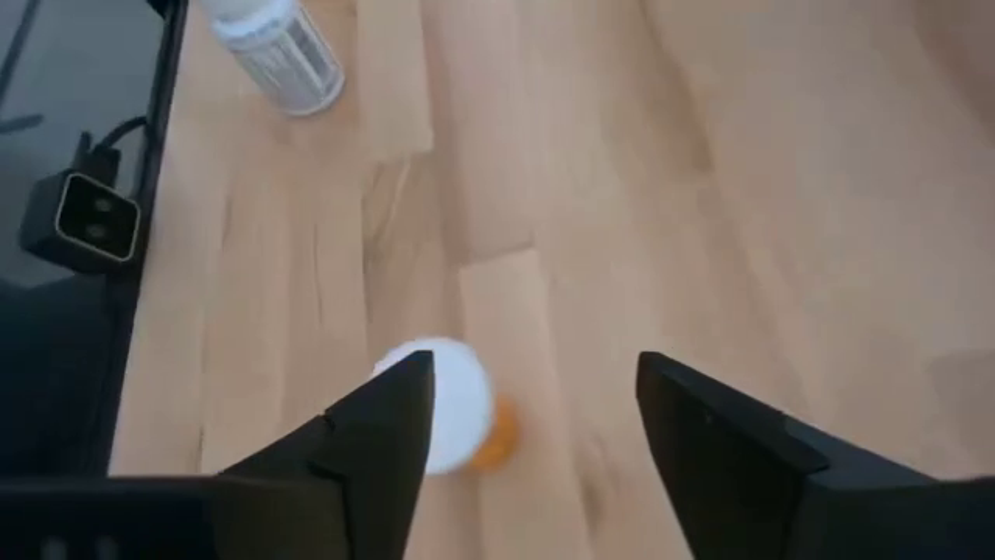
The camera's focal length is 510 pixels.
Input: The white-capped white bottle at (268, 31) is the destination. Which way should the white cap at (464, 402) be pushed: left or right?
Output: Left
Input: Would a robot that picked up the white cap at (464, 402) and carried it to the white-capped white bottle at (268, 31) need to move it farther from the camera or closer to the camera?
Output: Farther
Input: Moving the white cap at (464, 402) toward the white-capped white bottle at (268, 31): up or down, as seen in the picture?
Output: Up
